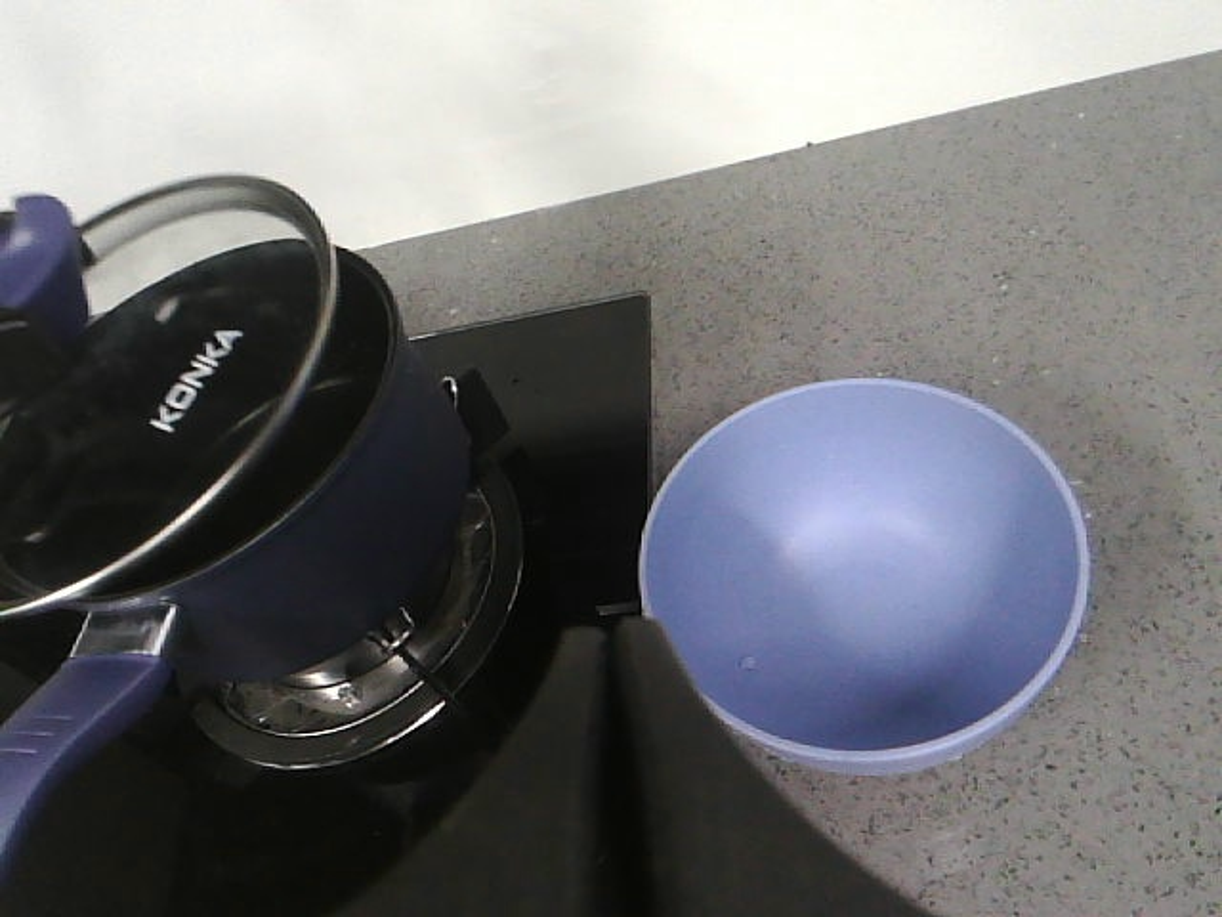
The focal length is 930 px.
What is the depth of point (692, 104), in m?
0.558
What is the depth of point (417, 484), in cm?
35.4
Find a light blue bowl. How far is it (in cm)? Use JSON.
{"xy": [867, 553], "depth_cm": 39.0}
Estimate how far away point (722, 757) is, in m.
0.082
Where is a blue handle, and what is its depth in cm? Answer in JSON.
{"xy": [96, 696], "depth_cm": 28.8}
